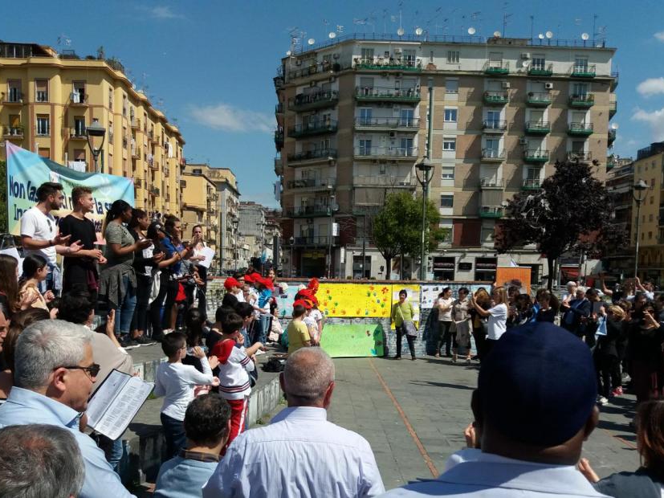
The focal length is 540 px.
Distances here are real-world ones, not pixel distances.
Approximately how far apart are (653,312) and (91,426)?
8856mm

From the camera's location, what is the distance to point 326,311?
572 inches

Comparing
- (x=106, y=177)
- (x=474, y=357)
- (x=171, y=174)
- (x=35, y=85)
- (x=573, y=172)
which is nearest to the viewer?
(x=106, y=177)

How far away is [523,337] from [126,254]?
735 centimetres

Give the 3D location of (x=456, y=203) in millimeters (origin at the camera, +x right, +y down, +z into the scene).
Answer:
(12944, -4713, 55260)

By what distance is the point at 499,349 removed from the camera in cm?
135

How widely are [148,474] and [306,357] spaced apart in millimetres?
3628

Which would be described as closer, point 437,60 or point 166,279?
point 166,279

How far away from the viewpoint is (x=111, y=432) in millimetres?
3014

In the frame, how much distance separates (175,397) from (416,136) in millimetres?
53442

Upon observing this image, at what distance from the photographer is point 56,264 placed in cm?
797

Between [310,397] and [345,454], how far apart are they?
348 millimetres

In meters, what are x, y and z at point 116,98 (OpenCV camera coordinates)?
(-21.38, -14.99, 54.27)

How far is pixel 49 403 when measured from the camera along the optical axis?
2521 mm

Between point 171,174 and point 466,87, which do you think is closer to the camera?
point 466,87

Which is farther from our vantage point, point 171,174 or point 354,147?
point 171,174

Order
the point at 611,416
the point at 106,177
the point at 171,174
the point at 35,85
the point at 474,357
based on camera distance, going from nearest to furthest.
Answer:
the point at 611,416
the point at 106,177
the point at 474,357
the point at 35,85
the point at 171,174

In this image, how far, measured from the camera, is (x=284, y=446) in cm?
247

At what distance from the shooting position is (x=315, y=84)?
59079mm

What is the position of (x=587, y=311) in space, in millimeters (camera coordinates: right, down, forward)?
(5092, 1240, 10506)

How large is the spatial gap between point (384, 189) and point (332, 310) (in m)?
42.2

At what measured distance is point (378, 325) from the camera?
14992mm

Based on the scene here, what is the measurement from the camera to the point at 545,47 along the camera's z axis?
178 feet
